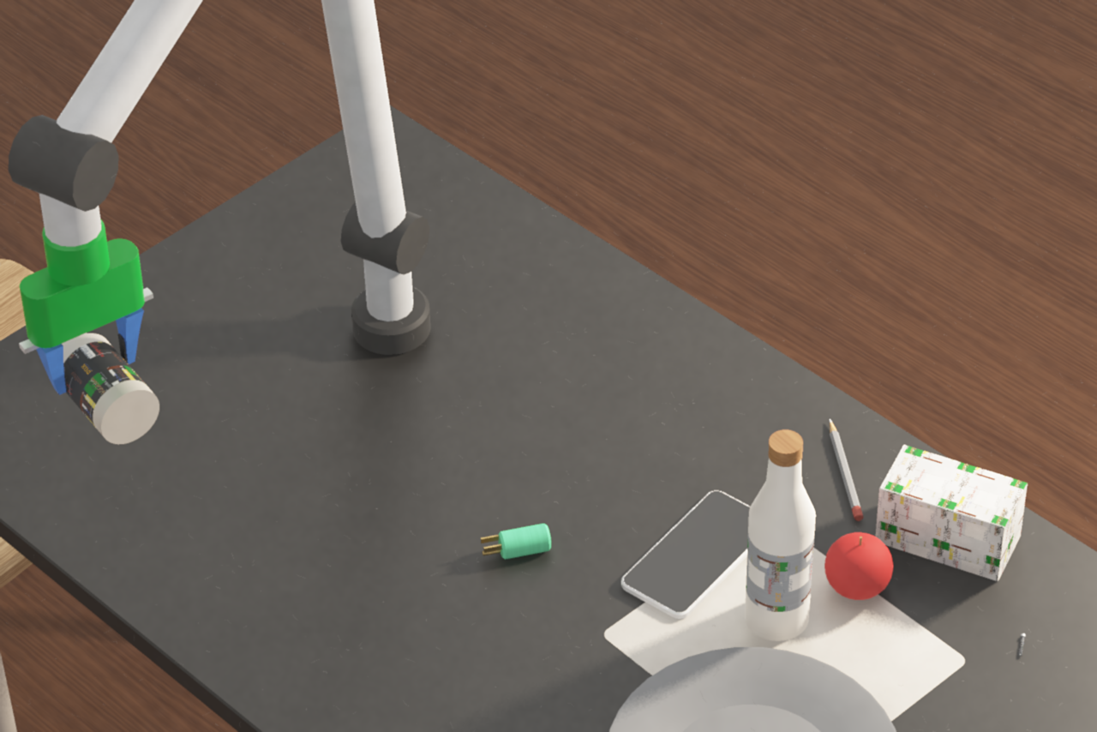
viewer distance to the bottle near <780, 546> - 9.1 feet
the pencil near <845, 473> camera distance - 9.8 feet
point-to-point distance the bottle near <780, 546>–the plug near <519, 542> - 0.9 feet
